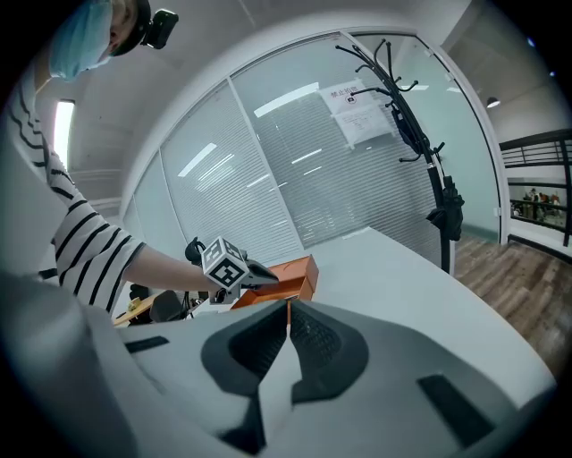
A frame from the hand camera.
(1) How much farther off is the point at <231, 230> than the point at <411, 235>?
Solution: 30.8 centimetres.
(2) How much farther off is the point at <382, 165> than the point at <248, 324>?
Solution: 62.0 centimetres.
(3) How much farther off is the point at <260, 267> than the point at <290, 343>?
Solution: 12.5 centimetres.
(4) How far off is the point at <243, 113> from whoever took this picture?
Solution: 79.2 centimetres.
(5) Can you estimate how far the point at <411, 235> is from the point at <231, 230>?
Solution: 130.9 centimetres.
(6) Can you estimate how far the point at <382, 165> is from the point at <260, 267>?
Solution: 89.0 centimetres.
